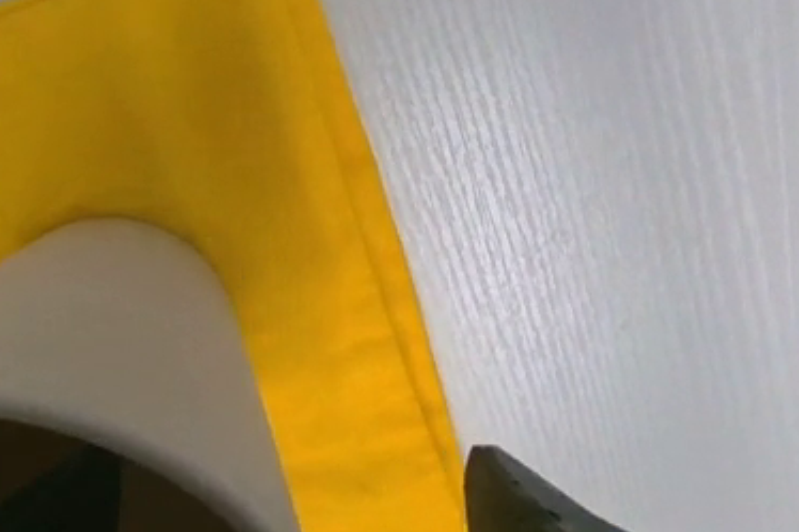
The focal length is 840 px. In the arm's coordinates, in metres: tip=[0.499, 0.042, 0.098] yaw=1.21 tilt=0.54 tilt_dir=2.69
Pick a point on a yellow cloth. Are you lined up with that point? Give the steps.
Yellow cloth: at (161, 88)
Spot straight below the gripper: (277, 332)
Gap right in the picture ≈ -0.026 m
Gap up in the picture ≈ 0.061 m
Picture right, in the arm's axes = (cos(yaw), sin(yaw)) = (cos(1.21), sin(1.21)) = (0.353, 0.936)
Picture up, in the arm's axes = (-sin(yaw), cos(yaw)) = (-0.936, 0.353)
Move = gap right · picture right + gap up · picture up = -0.026 · (0.353, 0.936) + 0.061 · (-0.936, 0.353) = (-0.066, -0.003) m
Target = tip + move = (0.499, 0.042) + (-0.066, -0.003) = (0.433, 0.039) m
Distance to move = √((-0.066)² + (-0.003)²) = 0.066 m
Lined up (within 0.02 m)? 0.066 ≥ 0.02, so no
